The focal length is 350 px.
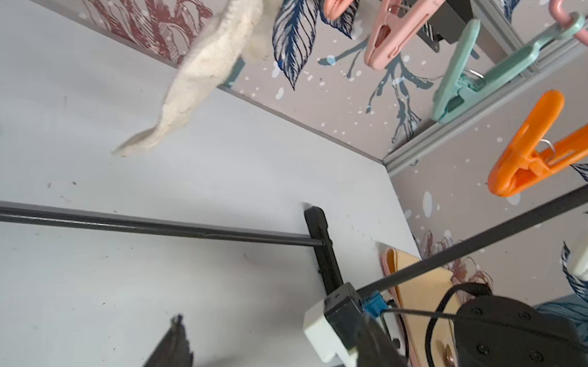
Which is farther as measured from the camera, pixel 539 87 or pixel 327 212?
pixel 539 87

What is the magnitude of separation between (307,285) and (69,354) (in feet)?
1.118

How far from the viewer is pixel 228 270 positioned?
48.3cm

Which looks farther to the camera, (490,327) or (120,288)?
(120,288)

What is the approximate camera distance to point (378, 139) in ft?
3.313

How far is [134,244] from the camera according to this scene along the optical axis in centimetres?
40.5

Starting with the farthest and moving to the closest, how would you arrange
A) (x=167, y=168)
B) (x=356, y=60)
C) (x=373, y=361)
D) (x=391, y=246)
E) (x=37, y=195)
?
(x=391, y=246)
(x=356, y=60)
(x=167, y=168)
(x=37, y=195)
(x=373, y=361)

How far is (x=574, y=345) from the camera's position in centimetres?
23.5

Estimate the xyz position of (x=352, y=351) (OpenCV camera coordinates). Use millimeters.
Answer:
(42, 113, 275)

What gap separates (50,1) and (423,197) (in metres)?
0.945

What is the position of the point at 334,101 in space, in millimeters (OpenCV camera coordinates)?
(98, -194, 847)

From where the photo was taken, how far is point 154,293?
0.398m

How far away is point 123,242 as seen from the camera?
0.397 meters

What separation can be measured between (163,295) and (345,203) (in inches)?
18.23

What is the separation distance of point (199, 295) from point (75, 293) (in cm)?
13.9

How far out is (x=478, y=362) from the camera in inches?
9.19

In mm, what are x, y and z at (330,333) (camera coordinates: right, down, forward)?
(26, 102, 277)

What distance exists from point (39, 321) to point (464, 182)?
91.0 centimetres

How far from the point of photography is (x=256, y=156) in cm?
63.8

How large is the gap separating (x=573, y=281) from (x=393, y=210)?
1.181 ft

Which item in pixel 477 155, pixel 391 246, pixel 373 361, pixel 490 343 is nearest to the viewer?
pixel 373 361

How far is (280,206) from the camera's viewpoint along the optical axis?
619 mm

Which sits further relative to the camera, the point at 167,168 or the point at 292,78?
the point at 292,78
